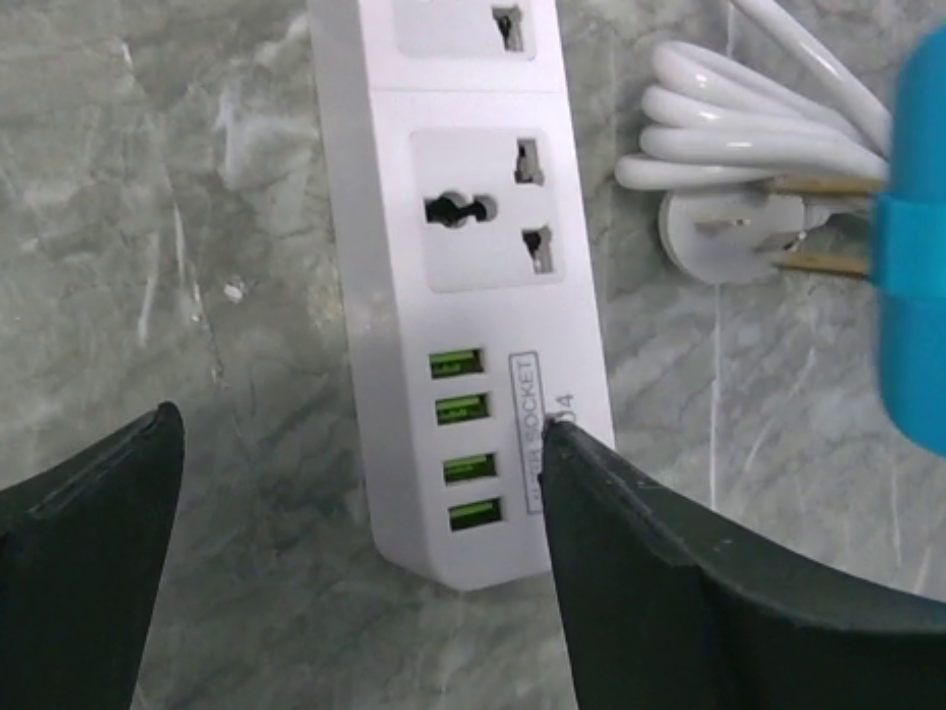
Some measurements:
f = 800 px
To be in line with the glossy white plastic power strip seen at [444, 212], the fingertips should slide 0.6 inches right.
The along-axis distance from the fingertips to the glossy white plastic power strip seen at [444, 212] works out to 1.8 inches.
